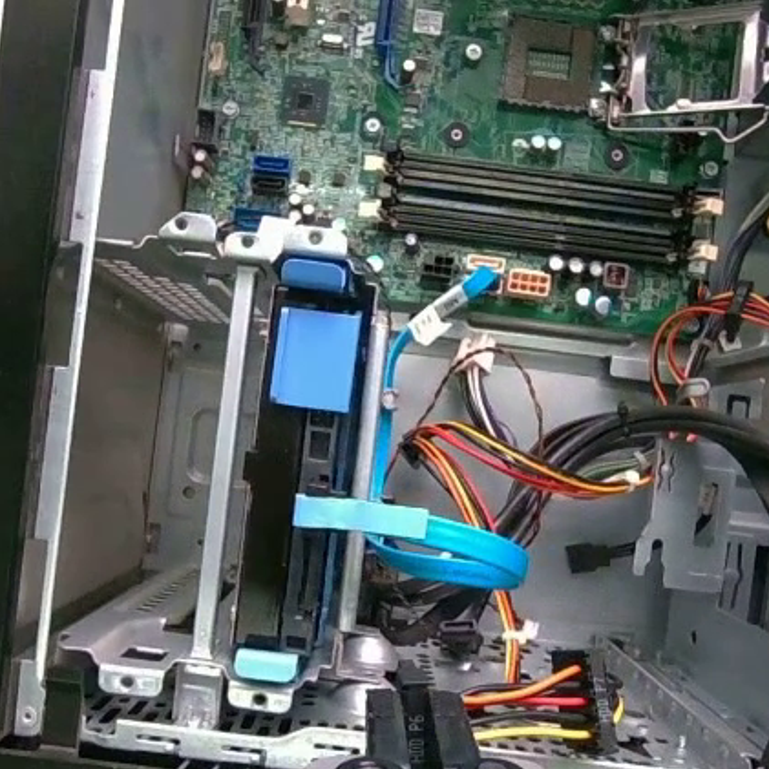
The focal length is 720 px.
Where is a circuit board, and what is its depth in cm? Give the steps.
Location: (309, 86)
Opposite edges: (192, 165), (722, 165)
Span in pixels = 722 - 192 = 530 px
True span ≈ 24.4 cm
Distance = focal length · true span / span in pixels = 720 · 24.4 / 530 = 33.1 cm
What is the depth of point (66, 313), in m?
0.185
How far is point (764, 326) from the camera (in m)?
0.293
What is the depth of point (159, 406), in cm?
34.5
